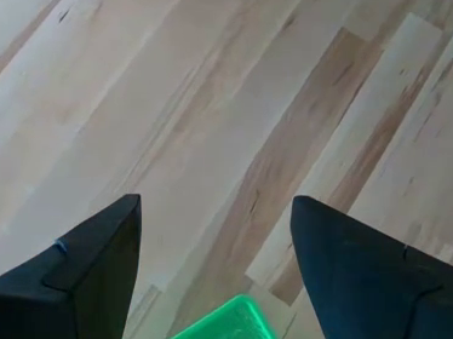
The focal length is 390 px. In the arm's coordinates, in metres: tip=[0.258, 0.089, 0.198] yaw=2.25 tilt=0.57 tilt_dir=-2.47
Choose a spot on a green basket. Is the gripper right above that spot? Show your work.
Green basket: pixel (231, 335)
Where the gripper would land: (200, 228)
Offset right in the image ~ 0.024 m
Offset up in the image ~ -0.082 m
Image right, in the arm's axes = (cos(yaw), sin(yaw)) = (cos(2.25), sin(2.25)) = (-0.628, 0.778)
Image up, in the arm's axes = (-sin(yaw), cos(yaw)) = (-0.778, -0.628)
Move = offset right * image right + offset up * image up = 0.024 * (-0.628, 0.778) + (-0.082) * (-0.778, -0.628) = (0.049, 0.070) m
Target = tip + move = (0.258, 0.089) + (0.049, 0.070) = (0.307, 0.159) m
Distance to move = sqrt(0.049**2 + 0.070**2) = 0.085 m
Lined up (within 0.02 m)? 0.085 >= 0.02, so no
